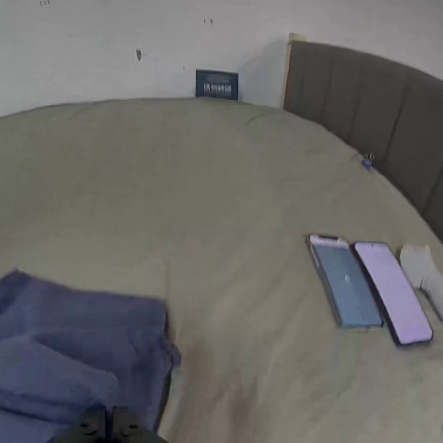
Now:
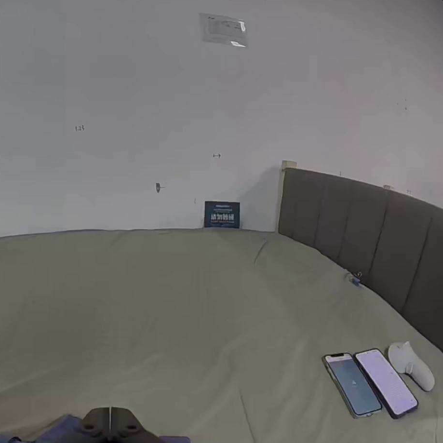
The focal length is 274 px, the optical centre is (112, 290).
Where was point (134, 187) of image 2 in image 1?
[112, 56]
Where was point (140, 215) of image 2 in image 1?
[120, 86]
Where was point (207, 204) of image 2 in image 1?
[198, 72]
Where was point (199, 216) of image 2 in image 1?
[189, 85]
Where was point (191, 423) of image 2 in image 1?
[85, 294]
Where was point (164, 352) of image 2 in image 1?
[84, 209]
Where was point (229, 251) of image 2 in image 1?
[214, 117]
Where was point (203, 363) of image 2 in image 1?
[129, 222]
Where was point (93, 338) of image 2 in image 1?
[12, 200]
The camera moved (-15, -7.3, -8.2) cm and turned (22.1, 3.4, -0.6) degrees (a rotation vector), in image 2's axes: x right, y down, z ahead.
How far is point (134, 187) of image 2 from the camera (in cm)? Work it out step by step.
Match in image 1: (112, 56)
Lens distortion: too large to triangulate
Depth ~ 117.3 cm
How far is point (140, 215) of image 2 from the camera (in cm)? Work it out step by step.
Match in image 1: (120, 86)
Lens distortion: too large to triangulate
Depth ~ 123.0 cm
